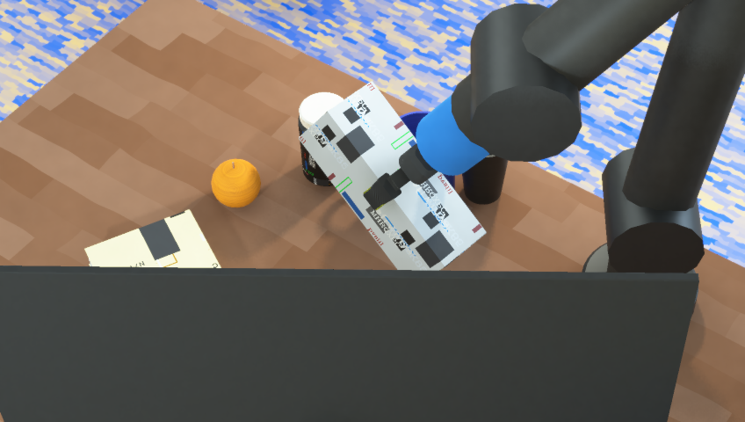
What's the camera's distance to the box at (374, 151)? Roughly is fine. The distance from the camera to the box at (374, 151) comes out to 1.6 metres.
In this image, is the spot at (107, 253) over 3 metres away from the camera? No
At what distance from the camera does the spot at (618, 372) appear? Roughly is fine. In camera coordinates, the spot at (618, 372) has a depth of 1.2 metres.
